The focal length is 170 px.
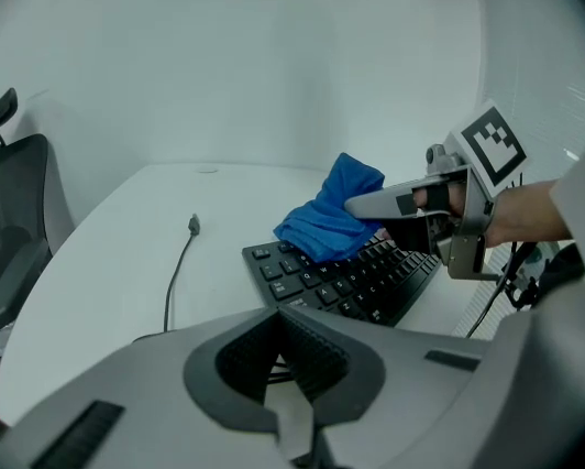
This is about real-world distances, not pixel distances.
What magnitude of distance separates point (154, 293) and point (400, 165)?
103.9cm

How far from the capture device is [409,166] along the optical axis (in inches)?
31.23

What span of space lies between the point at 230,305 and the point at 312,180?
1.397ft

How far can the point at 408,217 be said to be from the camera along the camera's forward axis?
0.137 metres

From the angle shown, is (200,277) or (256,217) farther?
(256,217)

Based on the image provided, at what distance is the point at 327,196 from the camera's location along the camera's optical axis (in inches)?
7.44

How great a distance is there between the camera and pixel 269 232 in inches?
8.77

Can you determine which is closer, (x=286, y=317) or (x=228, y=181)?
(x=286, y=317)

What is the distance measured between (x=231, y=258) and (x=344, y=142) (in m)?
0.624

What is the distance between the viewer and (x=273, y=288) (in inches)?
5.58

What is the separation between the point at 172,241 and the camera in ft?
0.555

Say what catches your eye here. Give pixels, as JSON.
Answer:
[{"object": "cloth", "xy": [328, 217]}]

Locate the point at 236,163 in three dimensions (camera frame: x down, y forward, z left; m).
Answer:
(-0.230, 0.490, 0.178)

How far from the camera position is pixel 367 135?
600 mm

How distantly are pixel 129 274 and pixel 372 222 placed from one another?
0.259 meters

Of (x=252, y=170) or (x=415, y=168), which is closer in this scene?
(x=252, y=170)

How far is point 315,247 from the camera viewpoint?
0.166 meters

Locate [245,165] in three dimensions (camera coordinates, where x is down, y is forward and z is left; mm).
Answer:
(-216, 483, 146)
